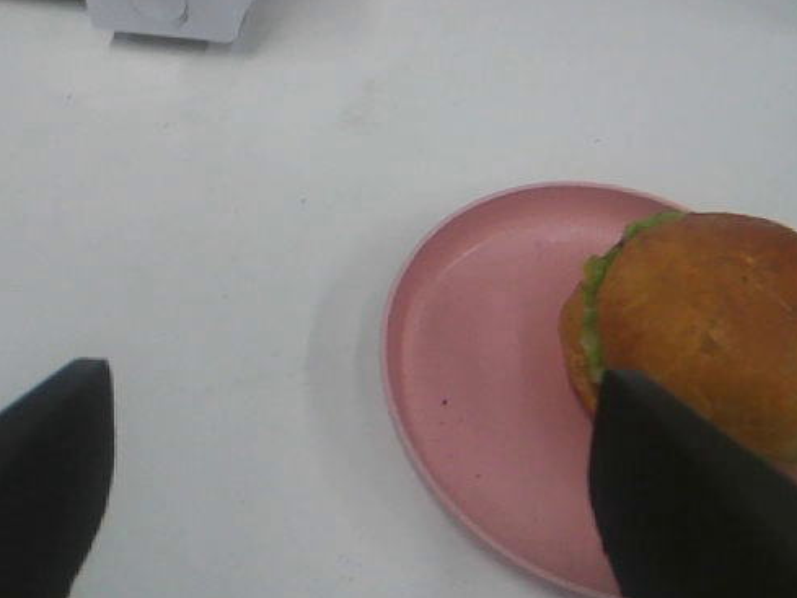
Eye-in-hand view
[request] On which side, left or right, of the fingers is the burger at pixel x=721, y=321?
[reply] right
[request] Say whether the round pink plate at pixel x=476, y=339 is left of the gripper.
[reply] no
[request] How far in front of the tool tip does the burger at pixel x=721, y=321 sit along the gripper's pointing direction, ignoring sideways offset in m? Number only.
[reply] 0.163
